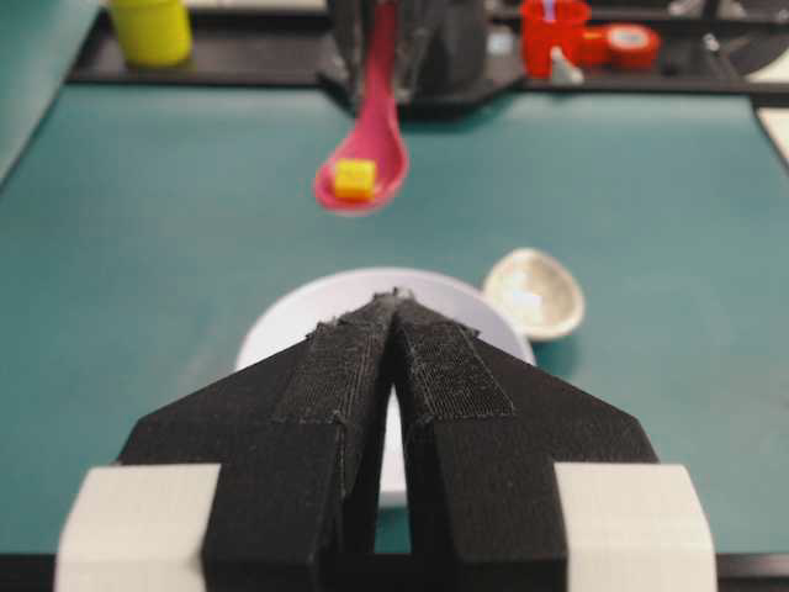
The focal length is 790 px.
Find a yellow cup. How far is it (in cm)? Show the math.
Position in the image: (151, 31)
Edges: (117, 34), (191, 34)
Apparent size = 191 - 117 = 74 px
Physical size: about 7.5 cm
Distance = focal length * physical size / apparent size = 790 * 7.5 / 74 = 80.1 cm
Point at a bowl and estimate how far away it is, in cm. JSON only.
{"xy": [290, 323], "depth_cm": 46.7}
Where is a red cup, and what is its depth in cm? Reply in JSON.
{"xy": [552, 36], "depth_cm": 78.8}
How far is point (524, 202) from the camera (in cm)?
62.6
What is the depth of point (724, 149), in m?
0.68
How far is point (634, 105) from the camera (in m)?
0.75
